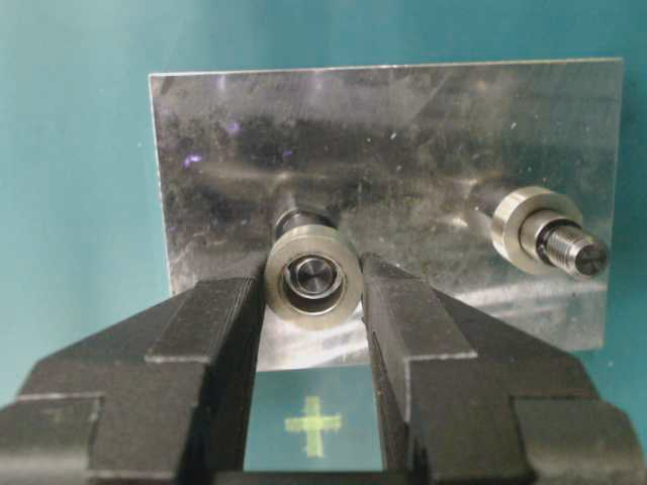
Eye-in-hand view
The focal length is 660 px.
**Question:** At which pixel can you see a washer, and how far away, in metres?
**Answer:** column 289, row 299, 0.152 metres

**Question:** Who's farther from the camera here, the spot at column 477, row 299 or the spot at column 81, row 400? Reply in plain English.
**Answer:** The spot at column 477, row 299 is more distant.

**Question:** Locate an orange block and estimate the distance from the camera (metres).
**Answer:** I'd need a view that shows the orange block, and this one doesn't.

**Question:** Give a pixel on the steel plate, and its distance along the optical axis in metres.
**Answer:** column 405, row 141, 0.209 metres

